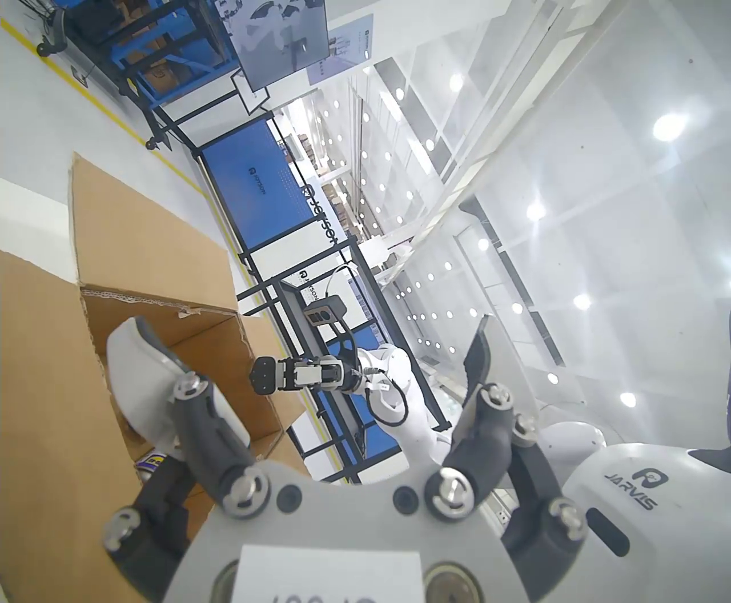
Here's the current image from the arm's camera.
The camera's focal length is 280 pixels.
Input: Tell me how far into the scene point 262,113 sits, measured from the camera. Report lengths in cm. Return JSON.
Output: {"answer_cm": 324.2}
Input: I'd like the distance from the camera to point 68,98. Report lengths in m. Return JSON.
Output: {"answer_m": 1.432}
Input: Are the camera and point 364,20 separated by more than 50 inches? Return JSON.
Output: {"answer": true}
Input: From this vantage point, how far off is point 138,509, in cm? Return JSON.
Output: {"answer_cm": 7.1}
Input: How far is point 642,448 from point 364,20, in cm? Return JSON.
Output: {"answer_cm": 394.5}
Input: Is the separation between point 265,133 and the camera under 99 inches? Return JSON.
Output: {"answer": false}
